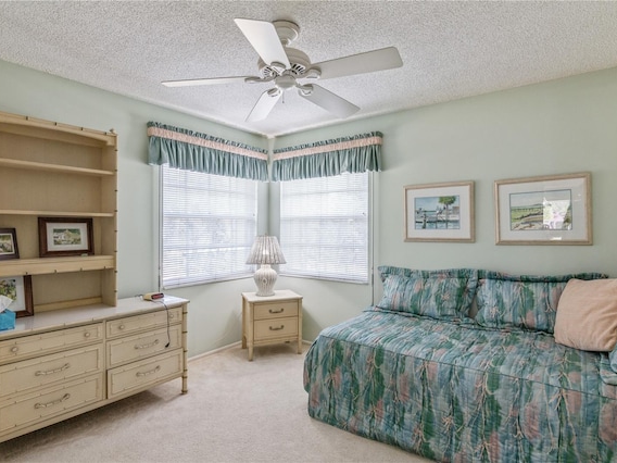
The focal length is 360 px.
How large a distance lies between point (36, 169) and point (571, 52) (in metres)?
3.85

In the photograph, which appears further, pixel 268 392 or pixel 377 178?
pixel 377 178

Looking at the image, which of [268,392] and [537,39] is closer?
[537,39]

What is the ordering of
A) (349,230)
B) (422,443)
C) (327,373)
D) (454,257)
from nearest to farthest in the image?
(422,443) → (327,373) → (454,257) → (349,230)

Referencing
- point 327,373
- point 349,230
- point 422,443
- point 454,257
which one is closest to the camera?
point 422,443

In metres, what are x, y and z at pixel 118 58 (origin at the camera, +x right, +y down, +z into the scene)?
(-1.31, -1.20, 2.57)

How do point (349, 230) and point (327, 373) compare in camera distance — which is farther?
point (349, 230)

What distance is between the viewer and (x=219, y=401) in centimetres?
293

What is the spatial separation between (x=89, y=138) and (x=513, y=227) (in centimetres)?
352

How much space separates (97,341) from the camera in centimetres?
259

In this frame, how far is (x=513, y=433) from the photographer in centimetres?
190

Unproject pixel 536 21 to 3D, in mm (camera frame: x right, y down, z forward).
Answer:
(1291, -1192, 2022)

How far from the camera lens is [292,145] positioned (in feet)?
14.6

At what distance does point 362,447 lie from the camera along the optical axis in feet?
7.60

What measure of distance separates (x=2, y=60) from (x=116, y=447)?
2.74 metres

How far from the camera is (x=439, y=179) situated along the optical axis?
11.2ft

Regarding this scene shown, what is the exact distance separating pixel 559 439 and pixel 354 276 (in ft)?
7.82

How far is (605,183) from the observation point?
8.68ft

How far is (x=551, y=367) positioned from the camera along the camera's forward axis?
6.49 ft

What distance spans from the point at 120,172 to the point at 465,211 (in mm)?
3111

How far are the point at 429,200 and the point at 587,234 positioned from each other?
126 centimetres

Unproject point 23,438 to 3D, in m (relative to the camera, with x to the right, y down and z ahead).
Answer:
(-1.86, 1.35, 2.45)

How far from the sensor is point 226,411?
277cm
